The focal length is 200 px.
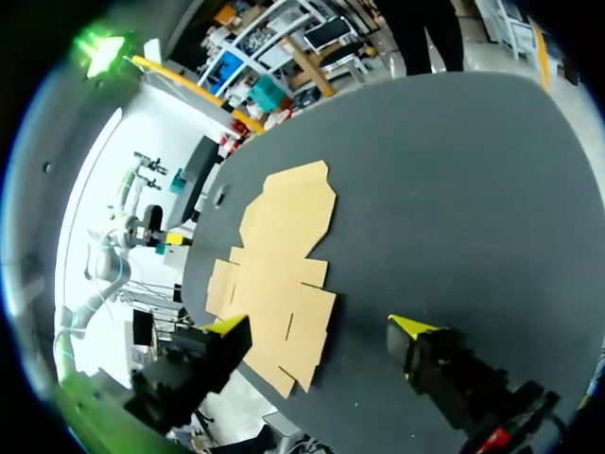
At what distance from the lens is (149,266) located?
2.182 m

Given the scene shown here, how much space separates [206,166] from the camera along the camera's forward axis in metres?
1.257

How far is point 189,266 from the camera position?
0.688 metres

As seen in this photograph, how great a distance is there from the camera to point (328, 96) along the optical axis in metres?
1.933

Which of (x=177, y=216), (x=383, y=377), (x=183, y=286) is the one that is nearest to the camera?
(x=383, y=377)

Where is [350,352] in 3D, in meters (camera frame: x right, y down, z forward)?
(0.041, 0.133, 0.213)

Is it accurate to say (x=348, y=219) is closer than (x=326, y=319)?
No

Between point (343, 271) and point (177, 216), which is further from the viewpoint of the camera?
point (177, 216)

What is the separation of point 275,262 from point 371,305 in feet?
0.625

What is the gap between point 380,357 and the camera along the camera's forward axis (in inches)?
7.43

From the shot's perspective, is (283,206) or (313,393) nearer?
(313,393)

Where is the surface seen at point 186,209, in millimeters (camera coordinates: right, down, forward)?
(-918, -239, 1173)

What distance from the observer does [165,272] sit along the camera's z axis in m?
2.381

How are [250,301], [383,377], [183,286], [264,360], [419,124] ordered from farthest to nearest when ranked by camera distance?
[183,286], [250,301], [264,360], [419,124], [383,377]

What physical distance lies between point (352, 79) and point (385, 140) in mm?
2423

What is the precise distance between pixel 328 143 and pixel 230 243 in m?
0.346

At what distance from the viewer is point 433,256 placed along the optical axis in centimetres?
19.1

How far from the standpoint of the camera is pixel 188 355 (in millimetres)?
60

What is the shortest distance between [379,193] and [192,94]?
152.25 inches

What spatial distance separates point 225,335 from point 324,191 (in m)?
0.281

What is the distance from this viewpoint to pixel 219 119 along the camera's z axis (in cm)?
272.1

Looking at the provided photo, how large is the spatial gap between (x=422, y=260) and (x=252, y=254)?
0.318m

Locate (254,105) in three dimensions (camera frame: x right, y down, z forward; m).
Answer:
(-1.022, -2.288, 2.595)
